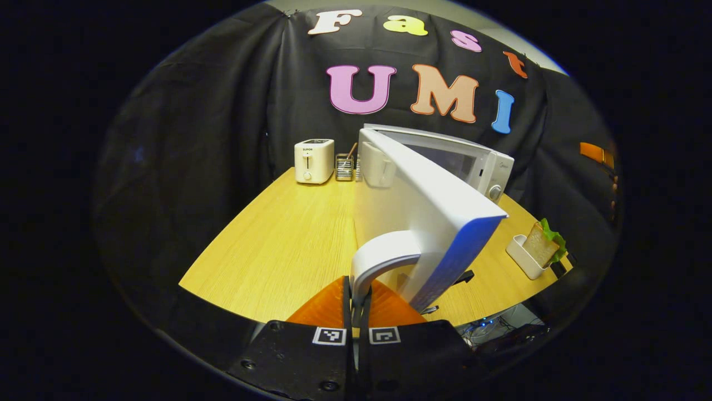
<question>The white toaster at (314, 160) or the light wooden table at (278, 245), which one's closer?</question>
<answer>The light wooden table.</answer>
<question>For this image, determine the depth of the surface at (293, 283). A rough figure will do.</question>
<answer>10 inches.</answer>
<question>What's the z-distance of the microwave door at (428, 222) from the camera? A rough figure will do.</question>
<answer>3 inches.</answer>
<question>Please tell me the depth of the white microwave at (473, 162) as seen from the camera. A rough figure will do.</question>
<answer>15 inches.</answer>
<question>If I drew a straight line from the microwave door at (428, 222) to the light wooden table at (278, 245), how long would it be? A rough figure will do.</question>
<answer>13 inches.</answer>
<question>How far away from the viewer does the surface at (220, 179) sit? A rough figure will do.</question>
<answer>20 inches.</answer>
